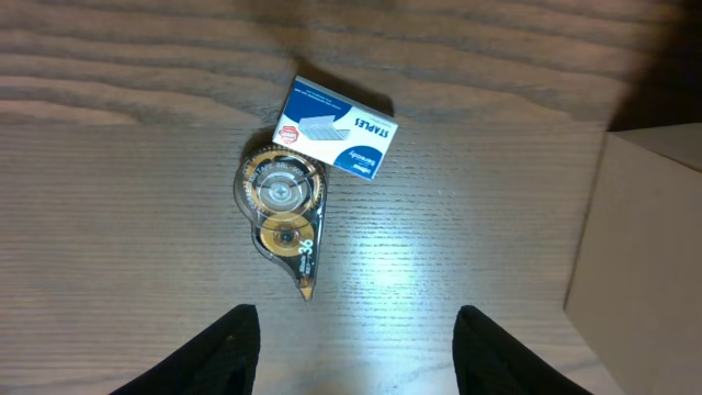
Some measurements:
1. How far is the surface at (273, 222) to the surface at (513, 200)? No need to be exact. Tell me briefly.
They're about 136 mm apart.
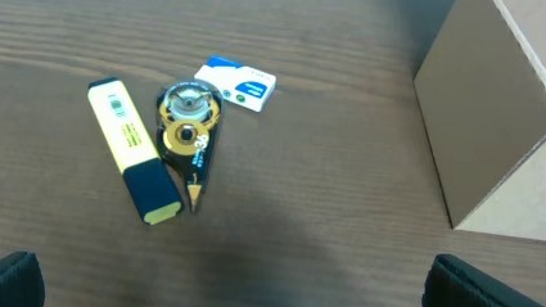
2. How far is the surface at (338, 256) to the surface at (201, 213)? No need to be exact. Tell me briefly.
They're about 82 mm apart.
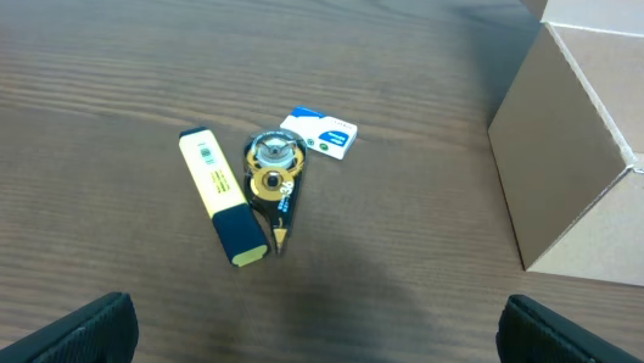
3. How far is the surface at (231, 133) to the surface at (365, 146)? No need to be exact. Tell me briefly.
They're about 107 mm apart.
